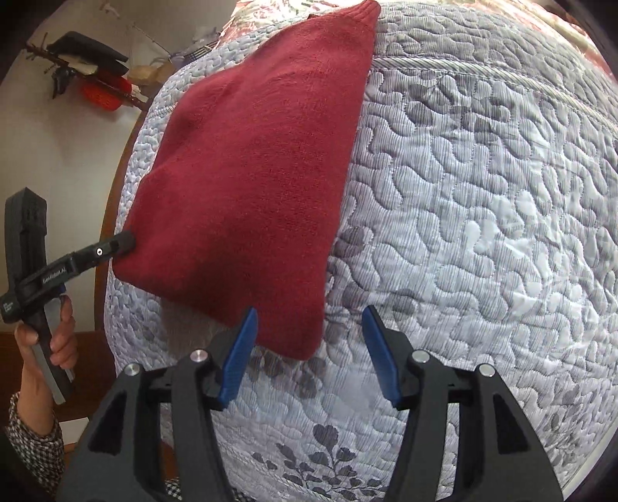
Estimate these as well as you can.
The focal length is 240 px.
- Can you tell how far the grey quilted cover seen at 483,193 is from the camera? Measure in inches. Answer in a sentence.
- The grey quilted cover seen at 483,193 lies at roughly 6.7 in from the camera.
- What's the distance to the spot at pixel 250,380 from the camera position? Measure in inches. Answer in a sentence.
- The spot at pixel 250,380 is at a depth of 9.7 in.
- what's the real distance the spot at pixel 457,156 to the grey quilted cover seen at 483,193
Measure in inches. Answer in a sentence.
- The Euclidean distance from the spot at pixel 457,156 to the grey quilted cover seen at 483,193 measures 1.7 in.
- the depth at the spot at pixel 457,156? Measure in inches. Answer in a sentence.
- The spot at pixel 457,156 appears at a camera distance of 7.1 in.
- Find the distance between the spot at pixel 438,258 and the spot at pixel 331,442. Measure in inches. Answer in a sentence.
- From the spot at pixel 438,258 to the spot at pixel 331,442 it is 8.9 in.
- Can you tell how far the spot at pixel 471,288 is from the camera? Measure in inches. Tell me briefly.
- The depth of the spot at pixel 471,288 is 6.8 in.
- Report the depth value at the spot at pixel 331,442. Measure in inches. Answer in a sentence.
- The spot at pixel 331,442 is at a depth of 8.1 in.
